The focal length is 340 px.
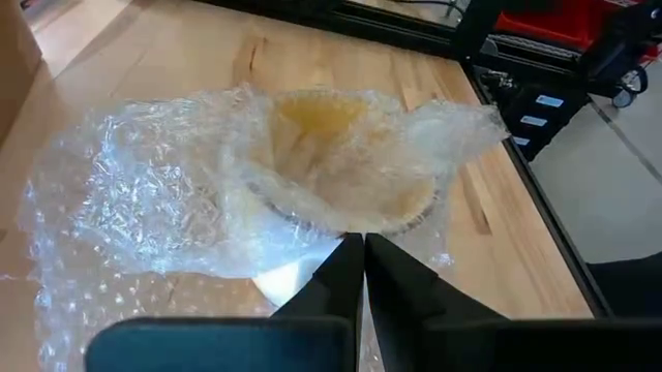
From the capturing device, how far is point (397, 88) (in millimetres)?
416

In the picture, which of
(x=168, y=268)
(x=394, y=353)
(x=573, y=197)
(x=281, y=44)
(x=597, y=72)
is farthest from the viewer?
(x=573, y=197)

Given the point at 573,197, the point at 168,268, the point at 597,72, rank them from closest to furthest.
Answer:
the point at 168,268
the point at 597,72
the point at 573,197

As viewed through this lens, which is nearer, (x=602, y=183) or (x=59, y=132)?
(x=59, y=132)

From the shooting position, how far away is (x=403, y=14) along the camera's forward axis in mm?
519

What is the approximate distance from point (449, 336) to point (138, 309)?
0.186 meters

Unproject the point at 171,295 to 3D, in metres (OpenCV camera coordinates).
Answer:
(-0.093, 0.060, 0.190)

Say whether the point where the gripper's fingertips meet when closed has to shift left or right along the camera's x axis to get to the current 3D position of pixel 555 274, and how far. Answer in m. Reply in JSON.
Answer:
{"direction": "right", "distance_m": 0.172}

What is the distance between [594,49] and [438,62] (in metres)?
0.261

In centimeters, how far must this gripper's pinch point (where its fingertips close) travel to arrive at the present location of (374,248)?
1.8

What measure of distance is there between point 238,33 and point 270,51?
5.0 centimetres

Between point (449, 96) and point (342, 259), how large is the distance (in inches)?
15.96

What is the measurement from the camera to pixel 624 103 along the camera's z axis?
7.210ft

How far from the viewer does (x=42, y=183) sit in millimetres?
211

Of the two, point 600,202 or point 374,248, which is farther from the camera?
point 600,202

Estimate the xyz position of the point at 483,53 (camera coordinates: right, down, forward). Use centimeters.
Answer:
(22.8, -20.8, 50.6)

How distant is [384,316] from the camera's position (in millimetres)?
82

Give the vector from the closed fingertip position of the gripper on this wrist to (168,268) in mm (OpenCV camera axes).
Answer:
(-107, 27, 86)

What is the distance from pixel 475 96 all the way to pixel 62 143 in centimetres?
45.1

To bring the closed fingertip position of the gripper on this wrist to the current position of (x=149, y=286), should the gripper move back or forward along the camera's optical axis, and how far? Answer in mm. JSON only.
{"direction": "forward", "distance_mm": 80}

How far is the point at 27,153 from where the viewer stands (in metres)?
0.226

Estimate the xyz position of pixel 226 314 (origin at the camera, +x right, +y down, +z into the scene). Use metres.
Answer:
(-0.061, 0.071, 0.190)

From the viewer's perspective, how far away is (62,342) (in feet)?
0.533

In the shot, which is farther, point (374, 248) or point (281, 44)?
point (281, 44)

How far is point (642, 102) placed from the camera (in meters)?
2.245

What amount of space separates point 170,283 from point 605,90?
680 mm

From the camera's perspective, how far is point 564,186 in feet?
5.200
